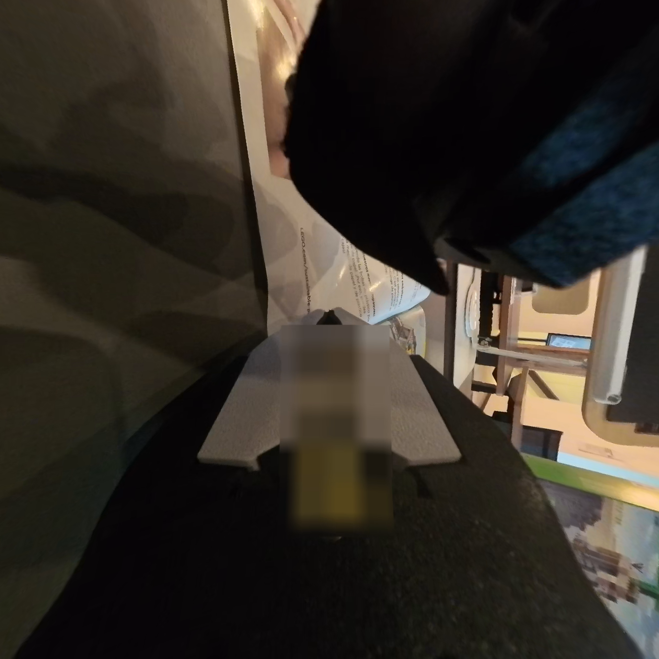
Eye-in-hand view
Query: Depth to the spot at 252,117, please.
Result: It's roughly 10.6 cm from the lens.
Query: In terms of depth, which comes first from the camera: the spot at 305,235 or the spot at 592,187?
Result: The spot at 592,187, I think.
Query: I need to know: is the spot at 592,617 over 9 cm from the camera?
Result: No.
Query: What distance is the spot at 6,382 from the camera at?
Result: Roughly 6.1 cm.
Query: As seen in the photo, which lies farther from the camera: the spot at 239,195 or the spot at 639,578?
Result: The spot at 639,578 is farther.
